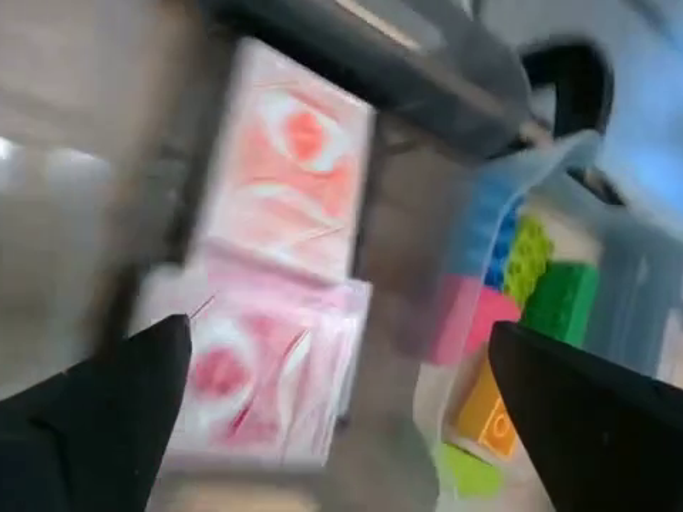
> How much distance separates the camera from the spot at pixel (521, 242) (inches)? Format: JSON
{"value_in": 11.9}
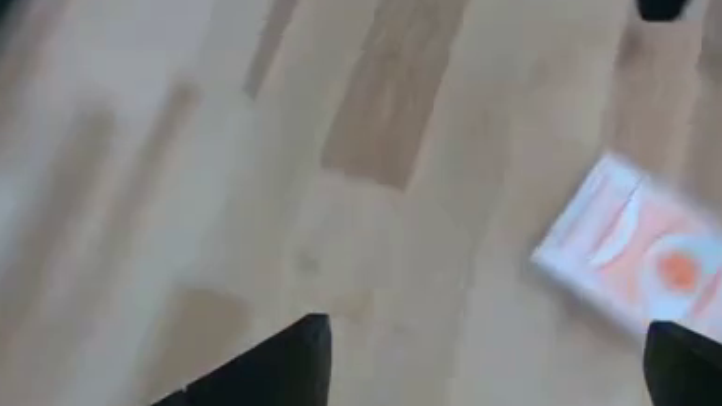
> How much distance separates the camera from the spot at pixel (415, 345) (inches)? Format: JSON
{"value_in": 10.9}
